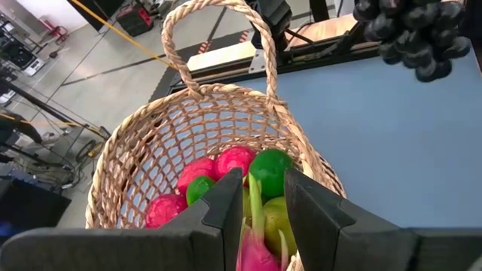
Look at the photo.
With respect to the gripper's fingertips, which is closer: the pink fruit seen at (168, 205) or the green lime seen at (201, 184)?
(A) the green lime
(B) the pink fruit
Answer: (A) the green lime
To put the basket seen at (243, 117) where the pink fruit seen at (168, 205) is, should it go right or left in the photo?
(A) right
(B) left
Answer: (B) left
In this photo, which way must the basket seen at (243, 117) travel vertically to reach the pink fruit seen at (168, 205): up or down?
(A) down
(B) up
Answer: (A) down
